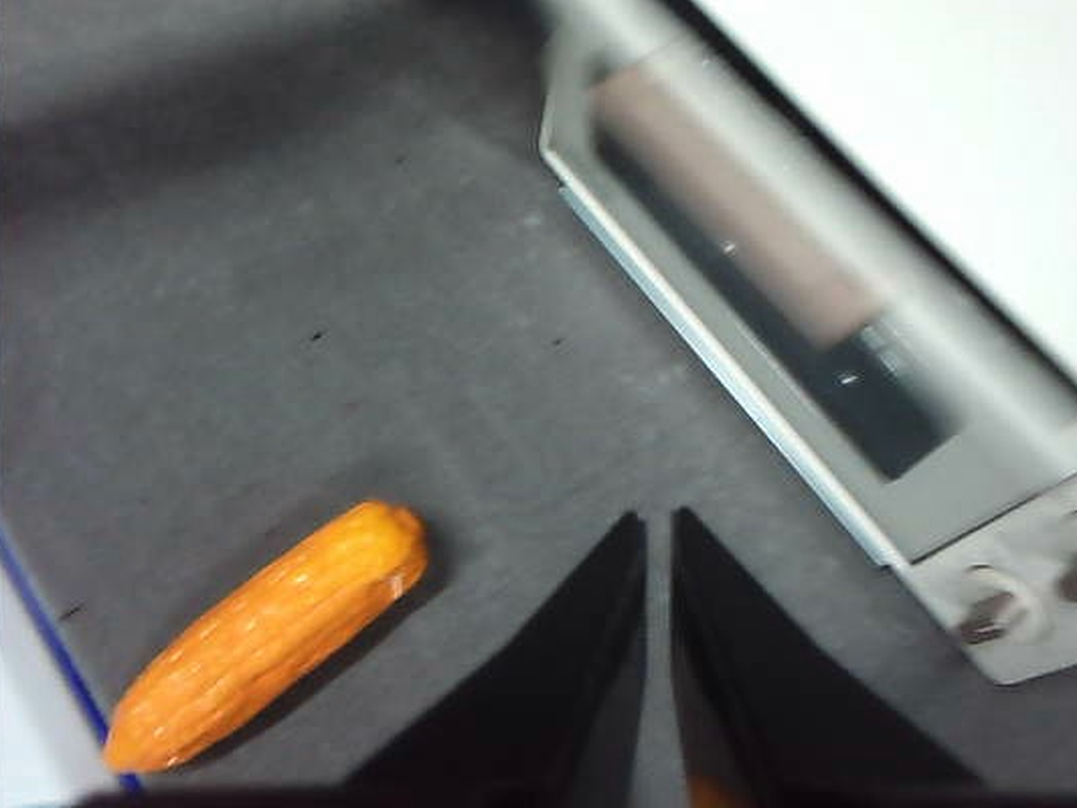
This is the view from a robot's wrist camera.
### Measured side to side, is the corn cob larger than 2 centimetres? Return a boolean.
true

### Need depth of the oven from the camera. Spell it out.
thirty-five centimetres

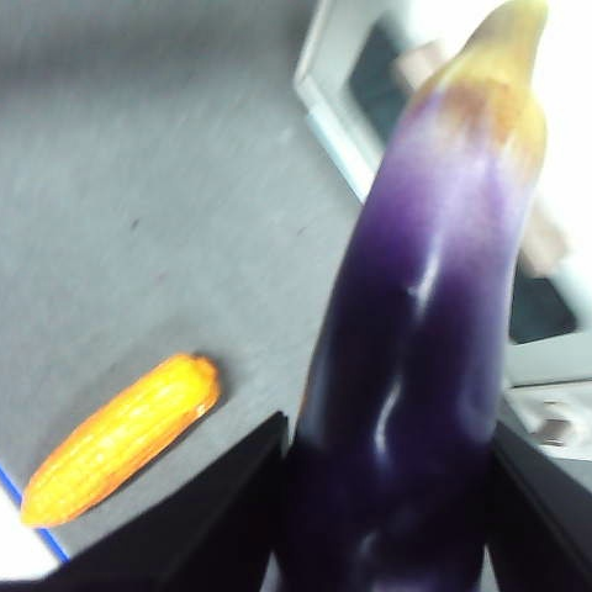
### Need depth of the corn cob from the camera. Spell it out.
thirty-three centimetres

